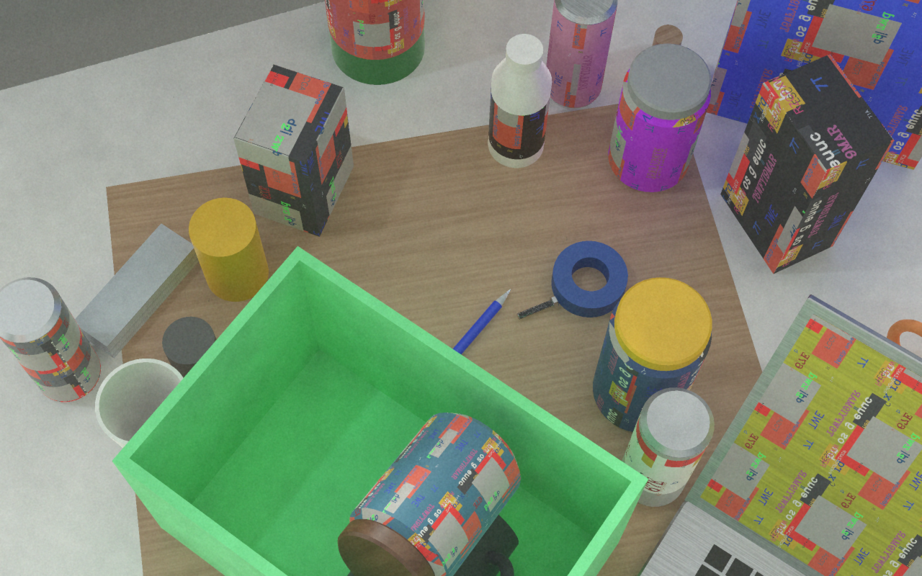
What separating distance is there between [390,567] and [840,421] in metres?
0.345

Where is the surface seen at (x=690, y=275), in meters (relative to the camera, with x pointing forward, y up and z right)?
(1.142, 0.011, 0.198)

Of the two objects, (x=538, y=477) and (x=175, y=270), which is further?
(x=175, y=270)

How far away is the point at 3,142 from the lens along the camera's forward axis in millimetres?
1191

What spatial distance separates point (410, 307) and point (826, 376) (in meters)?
0.356

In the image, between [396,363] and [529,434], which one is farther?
[396,363]

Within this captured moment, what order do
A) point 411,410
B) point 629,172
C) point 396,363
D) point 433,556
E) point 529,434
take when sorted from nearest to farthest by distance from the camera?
1. point 433,556
2. point 529,434
3. point 396,363
4. point 411,410
5. point 629,172

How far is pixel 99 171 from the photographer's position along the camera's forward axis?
1.180 m

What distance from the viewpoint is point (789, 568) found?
1.021 meters

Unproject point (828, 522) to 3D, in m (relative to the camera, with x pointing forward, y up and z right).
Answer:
(0.992, -0.176, 0.276)

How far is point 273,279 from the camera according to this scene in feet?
3.107

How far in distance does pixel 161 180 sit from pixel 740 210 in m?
0.511

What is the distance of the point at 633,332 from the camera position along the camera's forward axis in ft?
3.142

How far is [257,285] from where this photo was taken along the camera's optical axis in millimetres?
1118

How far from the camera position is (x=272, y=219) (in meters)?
1.157

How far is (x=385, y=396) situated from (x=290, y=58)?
351mm

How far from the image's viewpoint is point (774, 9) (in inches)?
41.76

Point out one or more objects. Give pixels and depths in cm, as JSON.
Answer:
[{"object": "cylinder", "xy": [229, 248], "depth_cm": 105.2}, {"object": "bottle", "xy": [519, 104], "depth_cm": 109.3}]
